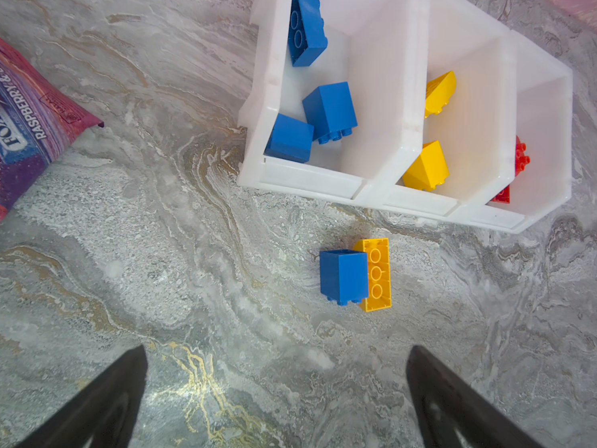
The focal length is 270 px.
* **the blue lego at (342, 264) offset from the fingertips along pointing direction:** 13 cm.
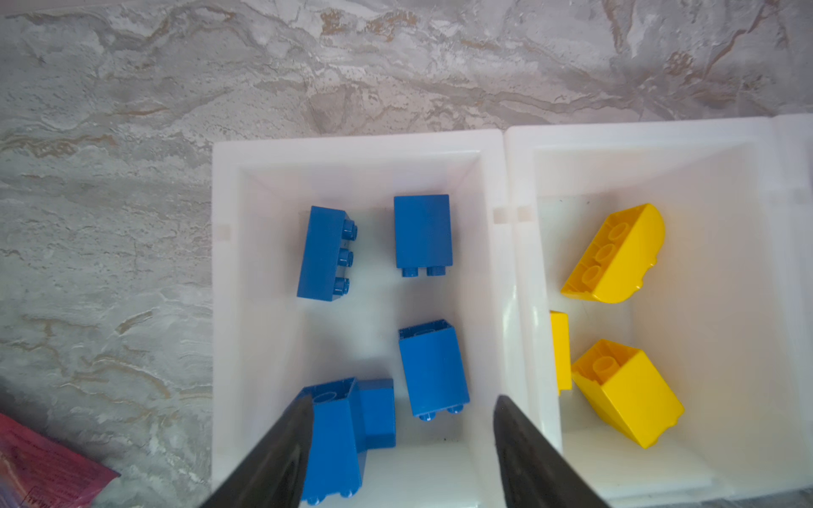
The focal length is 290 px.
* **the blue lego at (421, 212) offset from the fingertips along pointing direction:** 9 cm.
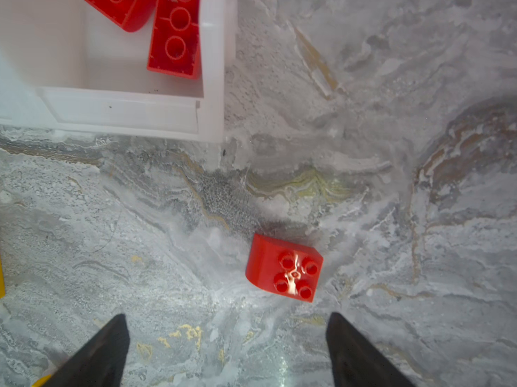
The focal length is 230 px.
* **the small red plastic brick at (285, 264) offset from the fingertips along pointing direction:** 6 cm.
